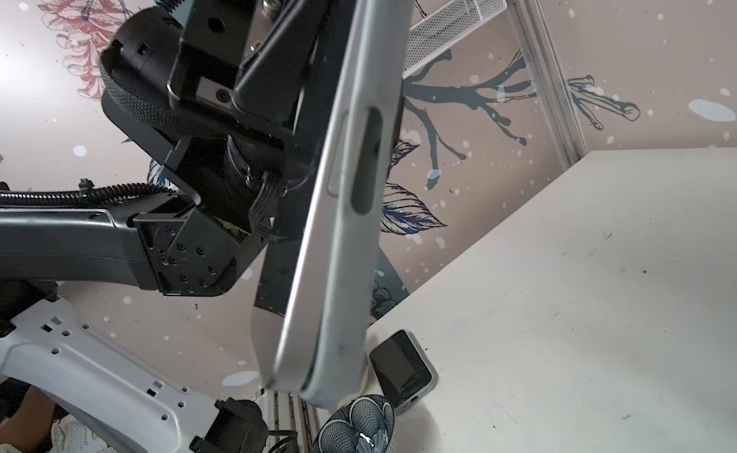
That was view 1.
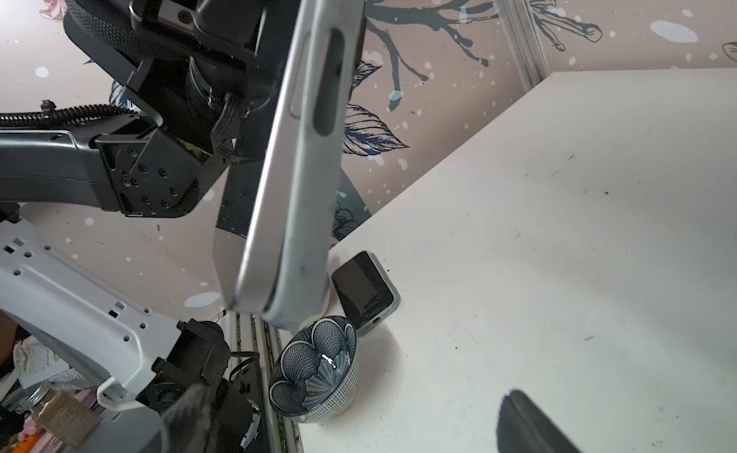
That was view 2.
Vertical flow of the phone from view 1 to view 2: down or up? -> Up.
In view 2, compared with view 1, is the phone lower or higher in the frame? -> Higher.
